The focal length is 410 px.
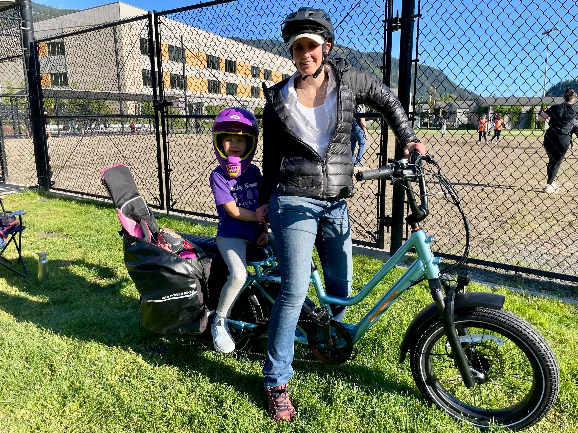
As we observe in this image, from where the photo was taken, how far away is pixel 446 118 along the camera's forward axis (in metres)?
5.17

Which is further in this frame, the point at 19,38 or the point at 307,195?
the point at 19,38

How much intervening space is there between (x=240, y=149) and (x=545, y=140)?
7.59 meters

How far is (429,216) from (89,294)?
5.21 m

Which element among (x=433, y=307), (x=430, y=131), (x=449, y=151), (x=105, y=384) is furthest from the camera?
(x=449, y=151)

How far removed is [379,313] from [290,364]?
2.09ft

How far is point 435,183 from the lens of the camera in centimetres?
218

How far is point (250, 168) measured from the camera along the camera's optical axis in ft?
9.46

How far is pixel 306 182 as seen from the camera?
2.31 meters

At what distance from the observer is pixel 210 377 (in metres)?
2.85

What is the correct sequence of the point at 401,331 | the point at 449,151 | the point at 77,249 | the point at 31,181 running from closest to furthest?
the point at 401,331
the point at 77,249
the point at 31,181
the point at 449,151

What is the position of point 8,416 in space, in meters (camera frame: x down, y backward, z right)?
(1.22, -2.48, -1.71)

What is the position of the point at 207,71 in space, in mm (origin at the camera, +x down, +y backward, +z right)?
(-2852, -8016, -1605)

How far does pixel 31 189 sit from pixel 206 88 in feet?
19.9

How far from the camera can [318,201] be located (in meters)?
2.37

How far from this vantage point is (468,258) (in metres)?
4.33

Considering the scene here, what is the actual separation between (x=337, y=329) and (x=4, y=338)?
2649mm

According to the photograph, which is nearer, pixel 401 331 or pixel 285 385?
pixel 285 385

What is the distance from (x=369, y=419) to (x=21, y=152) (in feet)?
76.2

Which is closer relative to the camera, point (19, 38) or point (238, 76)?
point (19, 38)

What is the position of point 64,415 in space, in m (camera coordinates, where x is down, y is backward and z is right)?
(1.22, -2.50, -1.38)

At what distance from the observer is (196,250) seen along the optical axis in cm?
300

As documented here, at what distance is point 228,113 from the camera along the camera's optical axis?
106 inches
